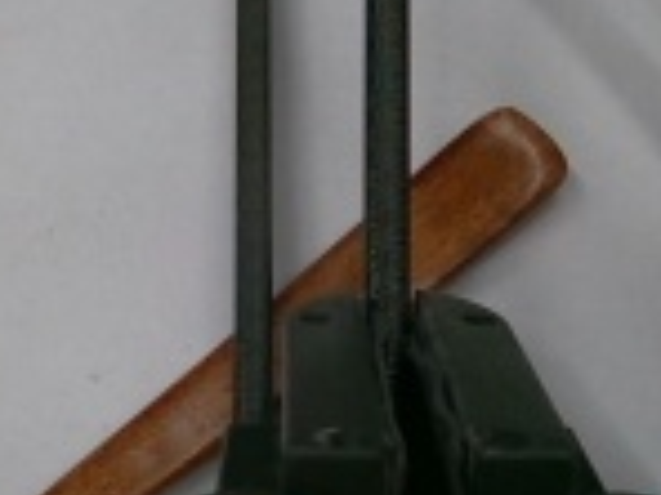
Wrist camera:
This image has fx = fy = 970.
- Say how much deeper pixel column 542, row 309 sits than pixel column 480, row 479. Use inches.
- about 2.7 inches
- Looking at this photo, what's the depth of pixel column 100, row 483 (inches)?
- about 4.8 inches
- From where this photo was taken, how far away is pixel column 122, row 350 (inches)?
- about 5.4 inches
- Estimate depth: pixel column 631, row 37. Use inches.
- about 6.2 inches
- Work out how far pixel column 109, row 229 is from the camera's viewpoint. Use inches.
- about 5.8 inches
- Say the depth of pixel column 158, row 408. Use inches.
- about 5.0 inches
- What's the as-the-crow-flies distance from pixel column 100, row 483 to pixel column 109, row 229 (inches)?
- about 1.6 inches
